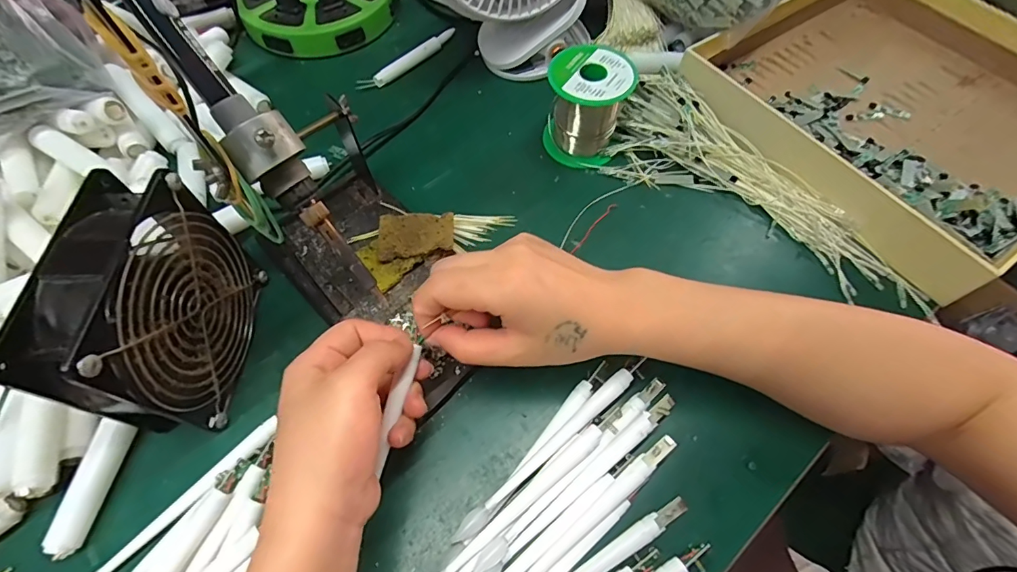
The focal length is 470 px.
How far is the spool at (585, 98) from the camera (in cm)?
39.1
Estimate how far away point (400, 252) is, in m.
0.341
